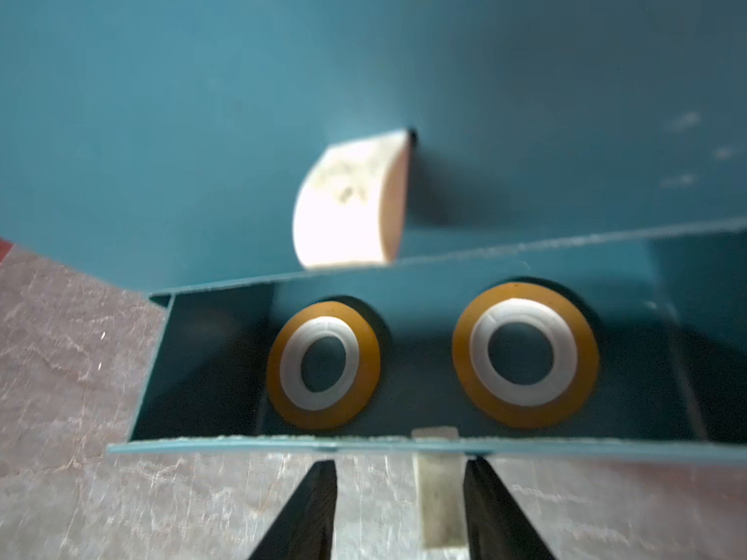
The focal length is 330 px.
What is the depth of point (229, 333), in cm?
14.3
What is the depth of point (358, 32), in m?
0.039
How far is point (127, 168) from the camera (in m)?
0.058
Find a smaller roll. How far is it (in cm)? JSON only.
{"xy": [316, 410], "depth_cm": 14.5}
